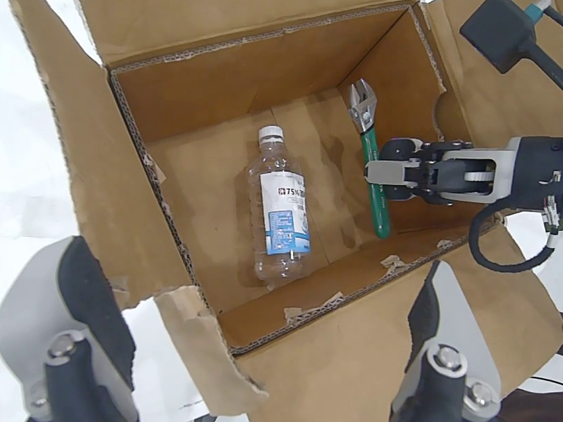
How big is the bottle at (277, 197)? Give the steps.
Actual span ~ 18.8 cm
Edge pixels: (272, 126), (284, 282)
Span in the image = sqrt((284 - 272)**2 + (282 - 126)**2) = 156 px
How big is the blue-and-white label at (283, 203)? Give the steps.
Actual span ~ 9.0 cm
Edge pixels: (281, 172), (288, 252)
Span in the image = sqrt((288 - 281)**2 + (252 - 172)**2) = 80 px
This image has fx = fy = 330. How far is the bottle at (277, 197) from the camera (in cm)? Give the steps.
Distance = focal length * actual span / span in the image = 330 * 18.8 / 156 = 39.8 cm
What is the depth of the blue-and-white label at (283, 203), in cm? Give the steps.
Distance = focal length * actual span / span in the image = 330 * 9.0 / 80 = 37.1 cm
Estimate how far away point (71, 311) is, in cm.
8.4
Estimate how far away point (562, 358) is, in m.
1.369
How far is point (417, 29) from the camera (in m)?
0.317
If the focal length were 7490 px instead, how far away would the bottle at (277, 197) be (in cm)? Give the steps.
Distance = focal length * actual span / span in the image = 7490 * 18.8 / 156 = 902.6 cm
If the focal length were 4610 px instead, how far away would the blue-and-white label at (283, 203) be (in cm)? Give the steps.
Distance = focal length * actual span / span in the image = 4610 * 9.0 / 80 = 518.6 cm
